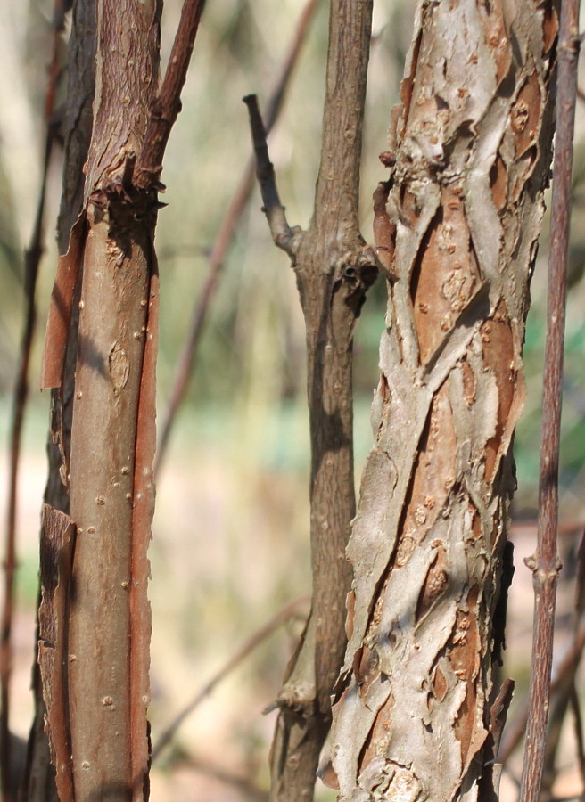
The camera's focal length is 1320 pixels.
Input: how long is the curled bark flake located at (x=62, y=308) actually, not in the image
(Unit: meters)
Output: 0.042
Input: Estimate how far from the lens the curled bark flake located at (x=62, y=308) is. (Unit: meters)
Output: 0.306
